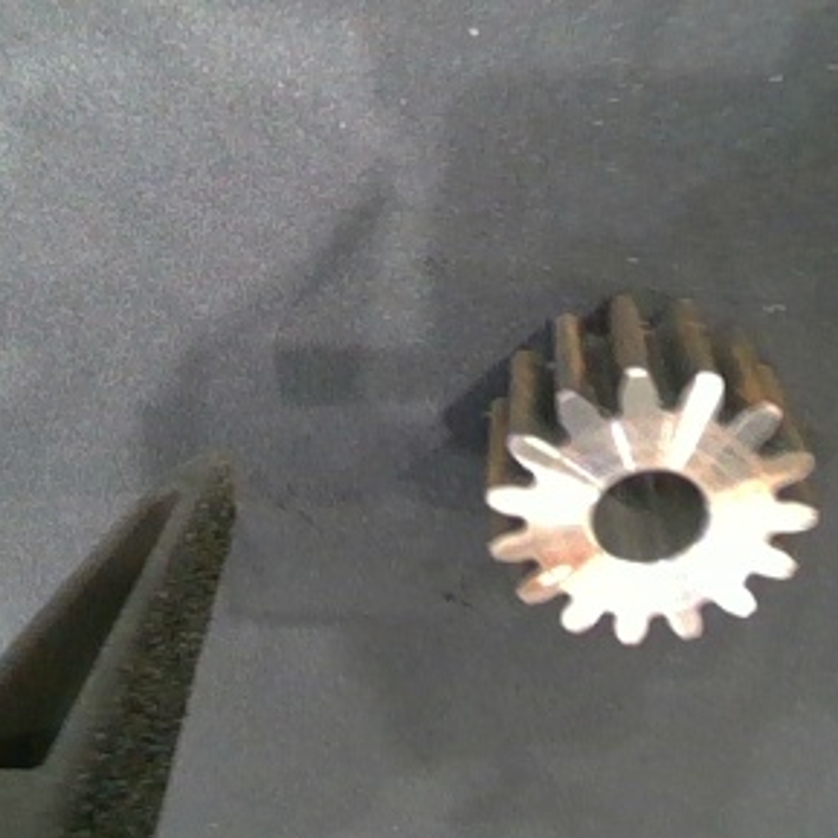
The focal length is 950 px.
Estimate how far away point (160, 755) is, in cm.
9.5
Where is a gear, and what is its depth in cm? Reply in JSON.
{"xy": [656, 517], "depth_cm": 12.4}
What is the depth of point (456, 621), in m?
0.164
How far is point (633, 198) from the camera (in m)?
0.121
